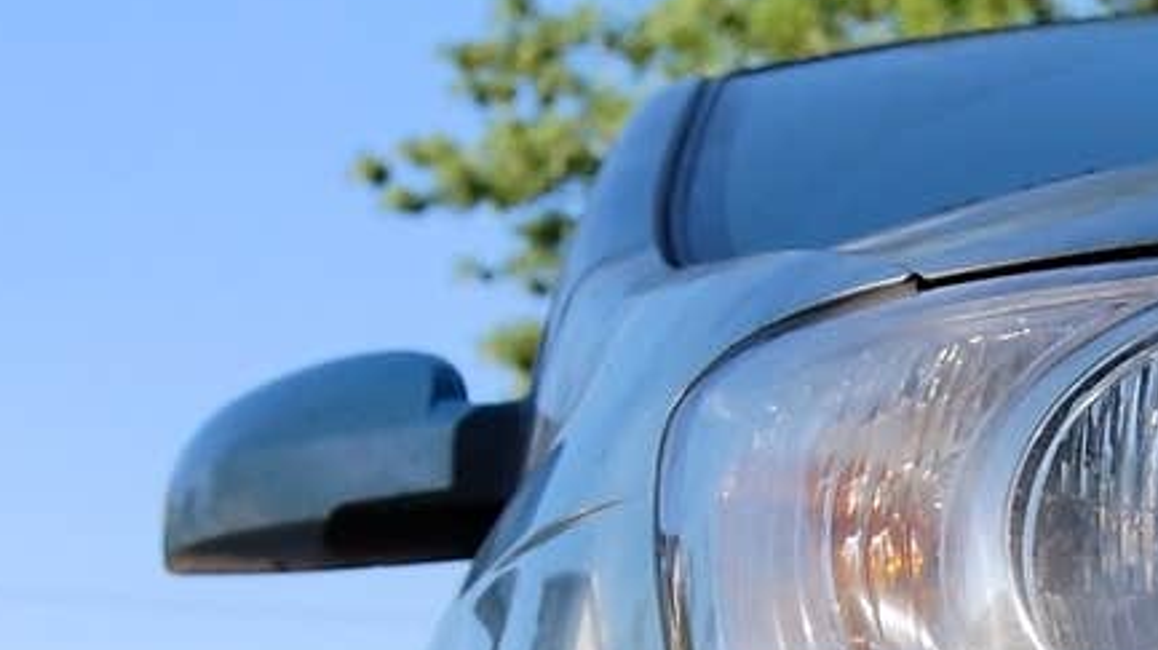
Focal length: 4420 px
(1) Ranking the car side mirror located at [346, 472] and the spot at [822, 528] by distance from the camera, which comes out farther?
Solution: car side mirror located at [346, 472]
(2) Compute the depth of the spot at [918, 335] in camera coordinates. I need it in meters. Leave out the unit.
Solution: 2.088
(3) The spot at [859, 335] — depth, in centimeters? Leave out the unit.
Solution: 210.7
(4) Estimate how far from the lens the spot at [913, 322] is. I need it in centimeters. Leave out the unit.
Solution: 209.5
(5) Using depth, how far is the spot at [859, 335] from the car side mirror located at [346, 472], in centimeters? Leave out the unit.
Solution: 71.4
